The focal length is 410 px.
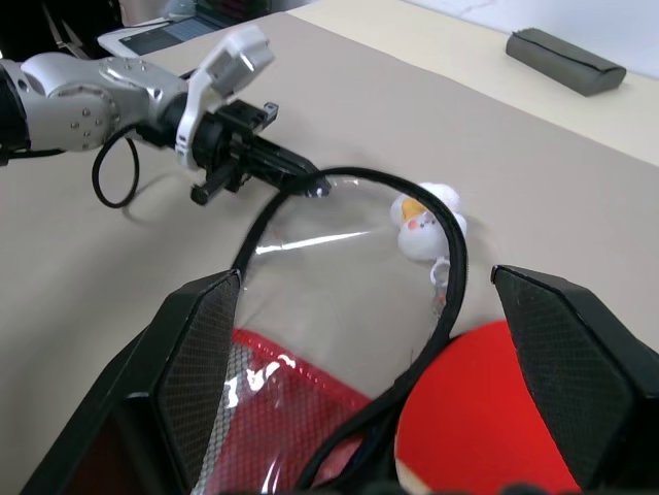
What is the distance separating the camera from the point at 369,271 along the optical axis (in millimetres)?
314

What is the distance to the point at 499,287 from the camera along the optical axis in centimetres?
10.3

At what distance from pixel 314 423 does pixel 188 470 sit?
0.180 m

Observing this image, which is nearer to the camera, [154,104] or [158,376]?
[158,376]

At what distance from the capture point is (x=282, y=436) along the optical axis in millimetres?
231

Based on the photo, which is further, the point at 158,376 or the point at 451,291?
the point at 451,291

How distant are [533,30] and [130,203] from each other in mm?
603

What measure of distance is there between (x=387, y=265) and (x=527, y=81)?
15.98 inches

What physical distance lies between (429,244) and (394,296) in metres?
0.047

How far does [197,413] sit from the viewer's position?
71 millimetres

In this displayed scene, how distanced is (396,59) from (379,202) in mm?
324

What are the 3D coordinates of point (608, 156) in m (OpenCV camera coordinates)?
(0.303, -0.098, 0.422)

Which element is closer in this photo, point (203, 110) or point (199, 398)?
point (199, 398)

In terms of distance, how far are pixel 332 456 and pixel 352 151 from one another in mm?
292

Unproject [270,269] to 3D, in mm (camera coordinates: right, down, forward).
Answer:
(-42, 18, 323)

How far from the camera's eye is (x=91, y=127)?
11.02 inches

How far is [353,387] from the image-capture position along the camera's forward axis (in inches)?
9.95

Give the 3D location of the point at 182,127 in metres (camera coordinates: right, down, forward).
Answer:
(-0.106, -0.091, 0.301)

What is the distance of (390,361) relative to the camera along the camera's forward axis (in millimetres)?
267

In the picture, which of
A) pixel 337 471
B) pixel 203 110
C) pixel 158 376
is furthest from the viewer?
pixel 203 110

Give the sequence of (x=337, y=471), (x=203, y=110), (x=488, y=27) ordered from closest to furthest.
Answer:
(x=337, y=471), (x=203, y=110), (x=488, y=27)

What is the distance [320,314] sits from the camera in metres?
0.292

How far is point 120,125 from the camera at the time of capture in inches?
11.75
